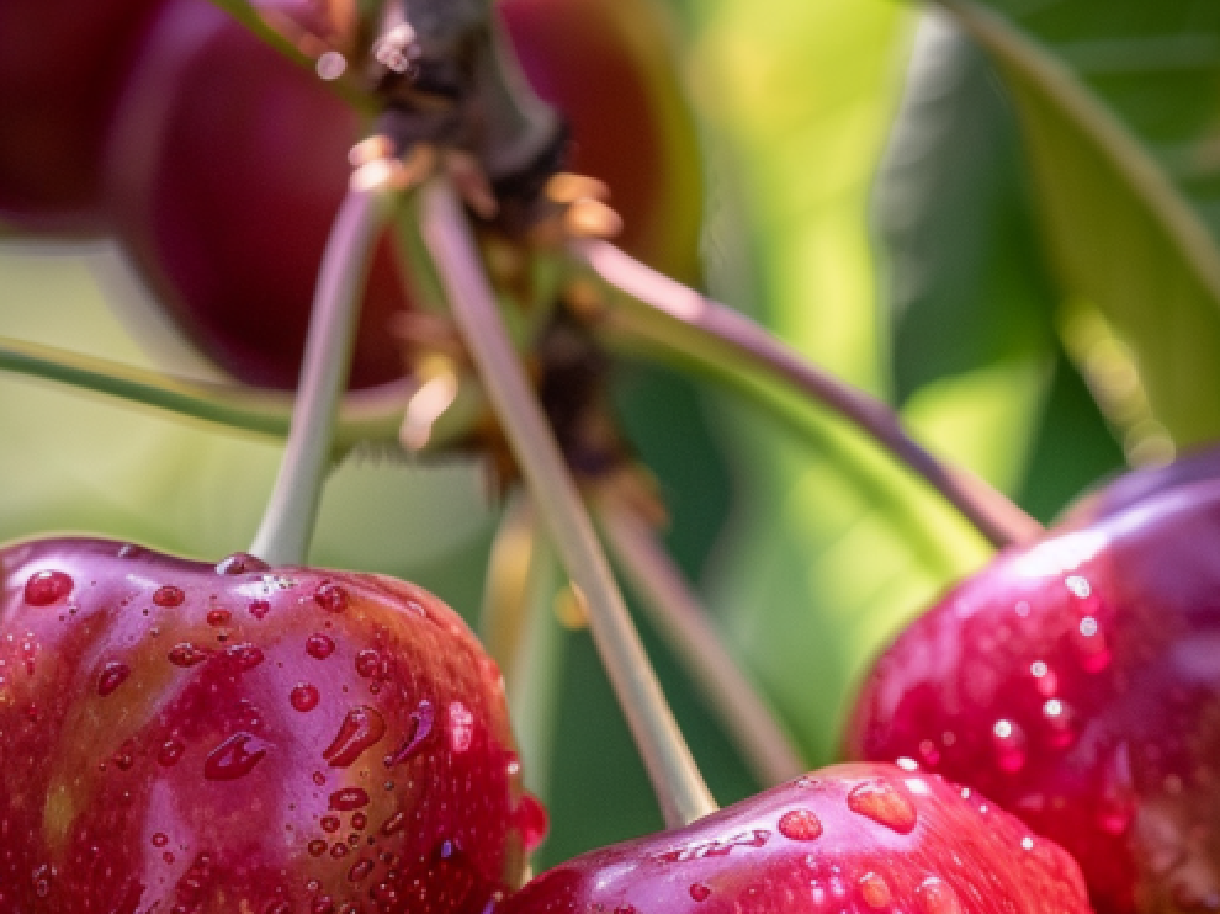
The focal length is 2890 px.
<question>Estimate the distance from the camera to the cherry stem at [560, 508]. [millimetres] Roughly is fine.</question>
<answer>Around 108 mm</answer>
